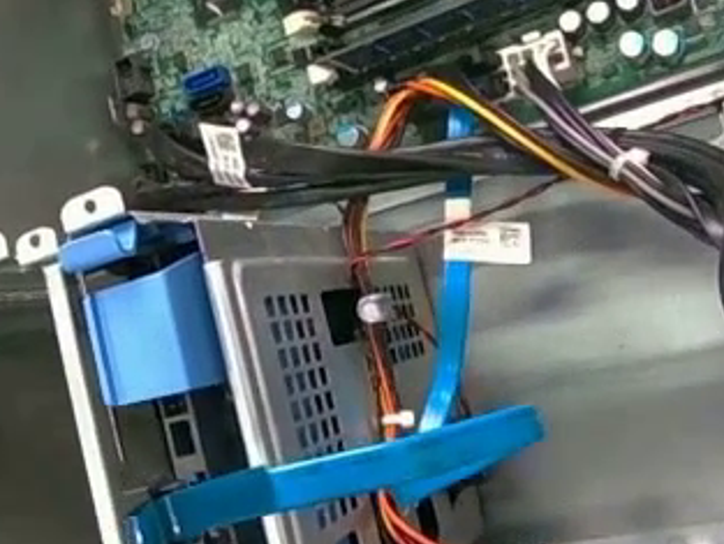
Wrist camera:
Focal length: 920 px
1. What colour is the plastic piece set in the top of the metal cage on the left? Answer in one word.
Blue
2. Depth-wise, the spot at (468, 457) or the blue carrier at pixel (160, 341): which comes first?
The closer one is the spot at (468, 457).
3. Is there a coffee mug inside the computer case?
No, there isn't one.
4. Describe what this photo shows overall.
This is a close view inside a computer case, with a green circuit board along the top and a perforated metal cage at the lower left. A flat cable folds across the front of the cage and runs up toward the board. Bundles of black and multicoloured wires cross the middle, and the bare metal of the case shows behind them.
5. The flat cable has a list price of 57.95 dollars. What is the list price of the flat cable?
The flat cable's list price is 57.95 dollars.
